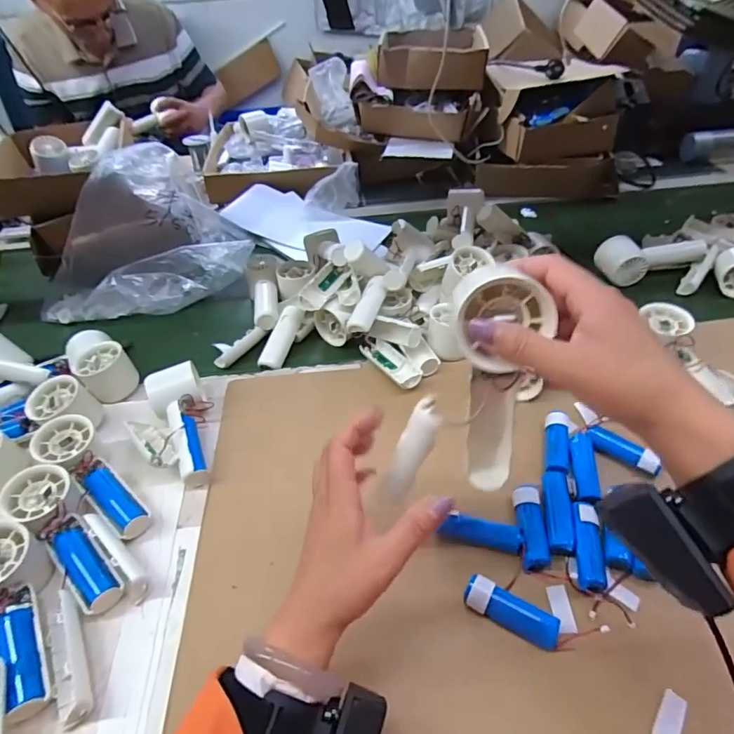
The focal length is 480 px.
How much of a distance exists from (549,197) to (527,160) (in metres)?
0.090

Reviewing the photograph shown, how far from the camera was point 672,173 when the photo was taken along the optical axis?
0.991m

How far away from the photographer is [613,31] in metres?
0.930

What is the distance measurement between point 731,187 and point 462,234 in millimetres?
585

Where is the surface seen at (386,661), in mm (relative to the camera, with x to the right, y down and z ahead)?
(16, 230, 378)

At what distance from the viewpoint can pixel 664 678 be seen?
347 millimetres

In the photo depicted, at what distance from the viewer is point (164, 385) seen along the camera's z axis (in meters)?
0.533

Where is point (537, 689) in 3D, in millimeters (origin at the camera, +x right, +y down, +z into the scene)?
(129, 245, 368)

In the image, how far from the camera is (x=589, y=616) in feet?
1.260

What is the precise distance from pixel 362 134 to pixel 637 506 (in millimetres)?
922

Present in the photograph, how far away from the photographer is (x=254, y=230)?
2.864 ft

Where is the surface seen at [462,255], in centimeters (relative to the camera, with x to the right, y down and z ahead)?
(12.1, -14.3, 61.8)

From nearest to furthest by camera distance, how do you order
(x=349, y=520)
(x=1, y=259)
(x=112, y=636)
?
(x=349, y=520)
(x=112, y=636)
(x=1, y=259)

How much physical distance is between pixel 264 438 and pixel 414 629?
24.6 centimetres

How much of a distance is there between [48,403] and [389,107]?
29.58 inches

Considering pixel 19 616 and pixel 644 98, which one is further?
pixel 644 98

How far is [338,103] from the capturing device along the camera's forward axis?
39.39 inches

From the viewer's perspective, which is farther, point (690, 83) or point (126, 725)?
point (690, 83)

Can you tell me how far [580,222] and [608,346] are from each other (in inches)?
30.92

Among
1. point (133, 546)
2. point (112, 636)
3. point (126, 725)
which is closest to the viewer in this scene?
point (126, 725)

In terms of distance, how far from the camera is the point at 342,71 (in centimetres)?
102.0

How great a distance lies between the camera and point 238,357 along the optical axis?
2.099 ft

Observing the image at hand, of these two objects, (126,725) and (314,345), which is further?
(314,345)
